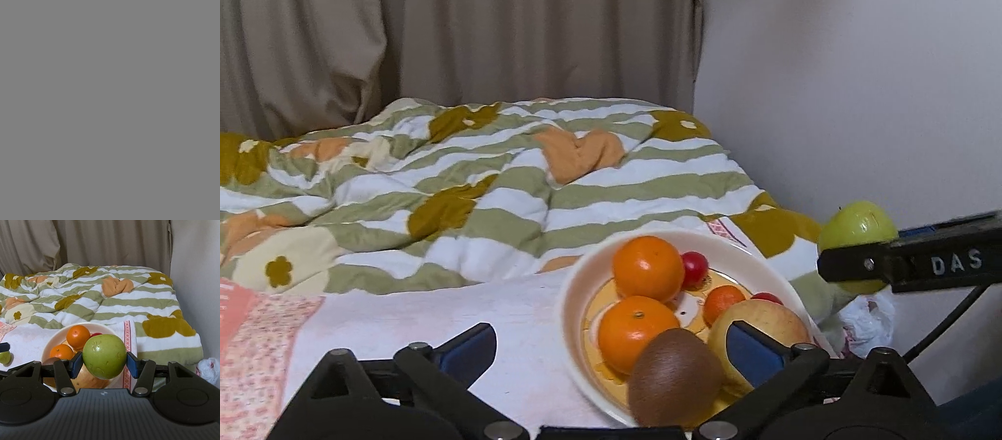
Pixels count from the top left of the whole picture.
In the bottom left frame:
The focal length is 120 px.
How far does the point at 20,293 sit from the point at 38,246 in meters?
0.586

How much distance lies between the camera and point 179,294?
3.139 feet

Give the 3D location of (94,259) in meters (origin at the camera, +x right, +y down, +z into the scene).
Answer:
(-0.156, -0.769, 1.221)

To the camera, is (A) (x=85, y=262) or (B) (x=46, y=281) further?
(A) (x=85, y=262)

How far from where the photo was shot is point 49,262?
116.5cm

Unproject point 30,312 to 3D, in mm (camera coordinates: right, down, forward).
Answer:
(-536, -114, 729)

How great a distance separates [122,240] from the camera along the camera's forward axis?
1.020 metres

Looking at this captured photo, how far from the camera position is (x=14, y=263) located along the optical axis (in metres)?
1.094

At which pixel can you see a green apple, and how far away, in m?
[104,356], 0.119 m

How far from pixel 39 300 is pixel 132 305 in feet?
2.219

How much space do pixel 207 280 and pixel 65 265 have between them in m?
1.292

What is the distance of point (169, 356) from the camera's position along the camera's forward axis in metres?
0.411

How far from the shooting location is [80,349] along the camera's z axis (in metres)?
0.308

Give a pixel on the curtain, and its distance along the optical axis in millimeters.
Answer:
[85, 242], 1070 millimeters

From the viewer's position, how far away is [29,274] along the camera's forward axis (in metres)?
1.215

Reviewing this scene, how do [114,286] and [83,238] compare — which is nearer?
[114,286]

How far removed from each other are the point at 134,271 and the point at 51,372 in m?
1.104

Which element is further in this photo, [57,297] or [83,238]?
[83,238]

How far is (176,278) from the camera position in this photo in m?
0.966
